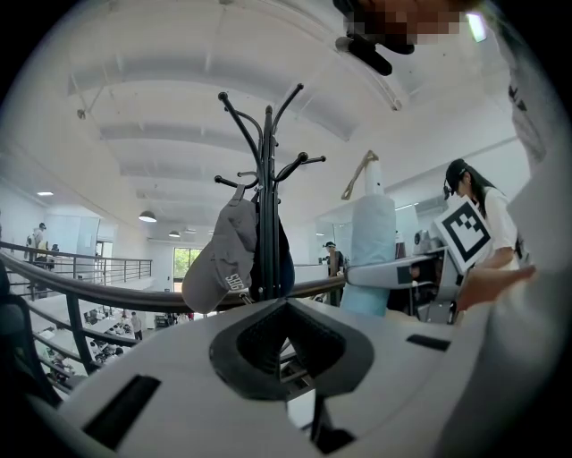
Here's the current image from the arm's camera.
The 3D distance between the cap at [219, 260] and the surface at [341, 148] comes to 3.51 m.
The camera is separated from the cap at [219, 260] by 0.22 m.
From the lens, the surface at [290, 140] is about 2.93 m away.
